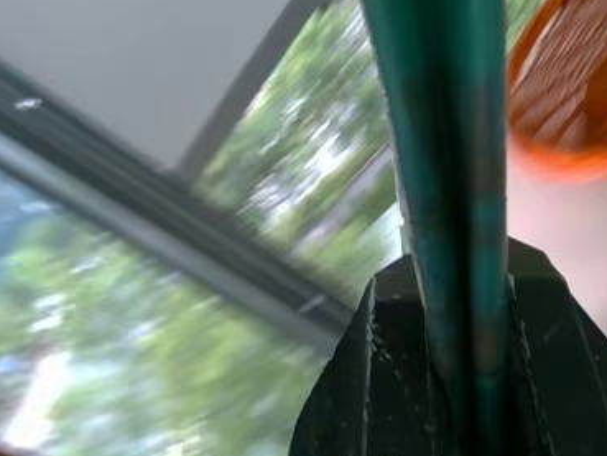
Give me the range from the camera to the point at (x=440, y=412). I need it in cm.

About 5.9 centimeters

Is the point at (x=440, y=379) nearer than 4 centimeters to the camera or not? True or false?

False

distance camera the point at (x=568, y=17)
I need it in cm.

About 55.7 centimeters

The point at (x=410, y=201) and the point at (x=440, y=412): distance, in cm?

About 2.0 centimeters

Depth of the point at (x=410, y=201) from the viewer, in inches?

About 2.4 inches

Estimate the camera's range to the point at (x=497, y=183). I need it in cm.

About 5.8 centimeters

